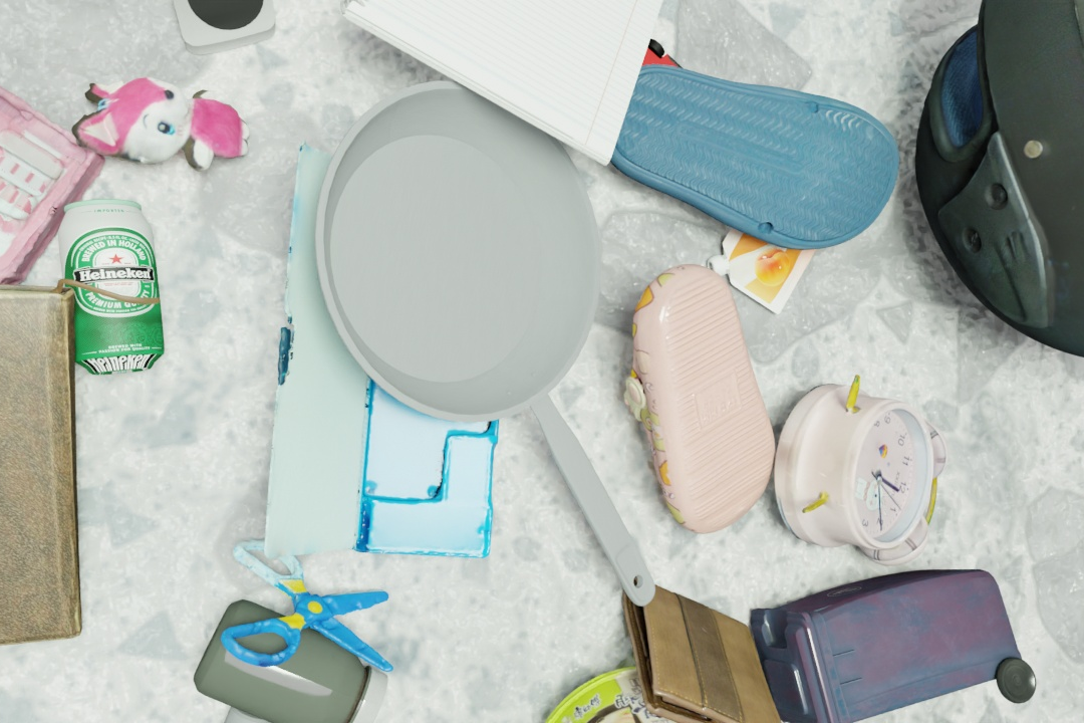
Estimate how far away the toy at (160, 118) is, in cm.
56.9
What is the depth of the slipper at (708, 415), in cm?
62.3
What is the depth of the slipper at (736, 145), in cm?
64.0
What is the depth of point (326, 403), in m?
0.552
